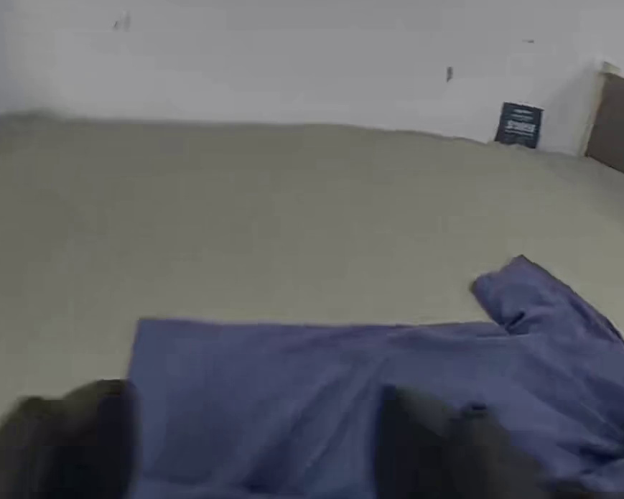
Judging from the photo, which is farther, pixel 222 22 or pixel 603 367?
pixel 222 22

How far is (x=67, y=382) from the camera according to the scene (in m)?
0.337

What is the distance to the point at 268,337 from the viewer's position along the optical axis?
428 millimetres

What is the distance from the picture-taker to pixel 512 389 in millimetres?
406

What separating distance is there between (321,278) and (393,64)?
84.1 cm

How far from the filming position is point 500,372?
0.423 metres

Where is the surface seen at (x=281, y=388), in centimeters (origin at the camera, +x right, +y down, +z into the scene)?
(-2.6, 13.2, 37.2)

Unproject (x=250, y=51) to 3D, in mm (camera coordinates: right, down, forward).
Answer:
(-159, -547, 1028)

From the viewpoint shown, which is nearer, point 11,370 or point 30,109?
point 11,370

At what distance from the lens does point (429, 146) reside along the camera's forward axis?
1.051 metres

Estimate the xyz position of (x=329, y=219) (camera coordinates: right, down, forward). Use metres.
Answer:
(0.028, -0.048, 0.660)

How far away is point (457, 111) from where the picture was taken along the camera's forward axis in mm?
1209

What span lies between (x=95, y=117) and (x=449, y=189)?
1.005 m

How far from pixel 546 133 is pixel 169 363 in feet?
4.693

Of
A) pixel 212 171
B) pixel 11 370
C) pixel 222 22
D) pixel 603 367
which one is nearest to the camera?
pixel 11 370

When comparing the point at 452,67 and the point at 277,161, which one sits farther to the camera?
the point at 452,67

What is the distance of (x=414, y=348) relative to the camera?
1.431 feet

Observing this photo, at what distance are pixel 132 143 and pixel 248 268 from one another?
539 mm

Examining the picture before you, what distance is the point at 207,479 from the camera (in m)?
0.286

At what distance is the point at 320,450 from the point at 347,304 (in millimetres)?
202

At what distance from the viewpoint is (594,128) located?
1.188 meters

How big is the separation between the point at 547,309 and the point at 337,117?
85.9 centimetres

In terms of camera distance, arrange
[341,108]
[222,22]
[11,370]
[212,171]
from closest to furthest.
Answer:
1. [11,370]
2. [212,171]
3. [222,22]
4. [341,108]
